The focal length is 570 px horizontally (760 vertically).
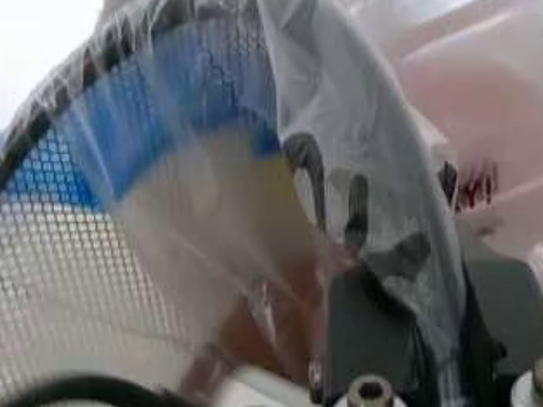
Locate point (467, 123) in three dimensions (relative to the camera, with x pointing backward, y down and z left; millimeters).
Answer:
(-337, -37, -121)

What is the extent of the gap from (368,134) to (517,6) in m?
0.237

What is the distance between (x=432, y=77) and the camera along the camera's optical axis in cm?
33.5

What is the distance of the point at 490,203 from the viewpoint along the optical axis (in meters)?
0.351

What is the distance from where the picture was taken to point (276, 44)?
0.414 ft

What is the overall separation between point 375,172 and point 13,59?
1.377 ft

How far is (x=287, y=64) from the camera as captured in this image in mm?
124

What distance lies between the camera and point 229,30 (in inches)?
5.67

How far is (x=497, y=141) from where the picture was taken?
1.095 ft

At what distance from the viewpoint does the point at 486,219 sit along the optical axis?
355 millimetres

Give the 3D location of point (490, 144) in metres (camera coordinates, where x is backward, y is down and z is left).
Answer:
(-0.337, -0.028, -0.135)

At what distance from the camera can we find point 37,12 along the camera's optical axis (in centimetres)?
44.3

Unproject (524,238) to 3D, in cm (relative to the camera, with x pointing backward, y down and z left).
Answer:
(-34.9, 1.7, -16.5)

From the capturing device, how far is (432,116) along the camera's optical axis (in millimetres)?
344
